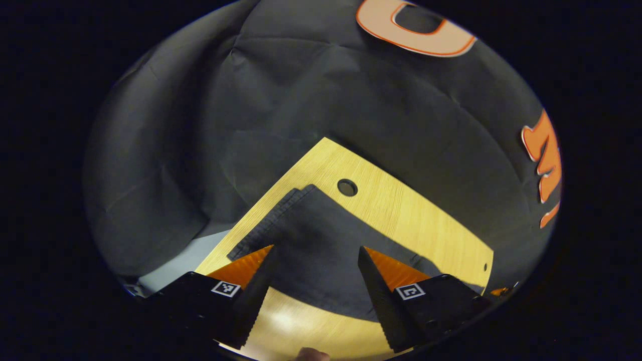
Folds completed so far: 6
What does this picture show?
It shows a gripper's two fingers reaching towards dark folded fabric on a light wooden surface, with a dark lettered cloth behind.

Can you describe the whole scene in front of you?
I'm looking down through a round wide-angle view at a light wooden surface with a dark folded piece of fabric lying on it. My two black and orange gripper fingers, each with a small square marker near its base, point towards the fabric. Behind the wood hangs a dark, creased cloth with large orange-edged lettering on it.

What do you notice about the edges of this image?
Black, outside a rounded fisheye view.

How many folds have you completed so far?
I have completed 6 folds so far.

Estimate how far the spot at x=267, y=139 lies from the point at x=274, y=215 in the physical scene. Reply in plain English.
Roughly 0.331m in a straight line.

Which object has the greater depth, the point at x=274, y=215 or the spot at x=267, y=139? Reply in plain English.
The spot at x=267, y=139 is deeper.

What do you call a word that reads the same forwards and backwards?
A palindrome.

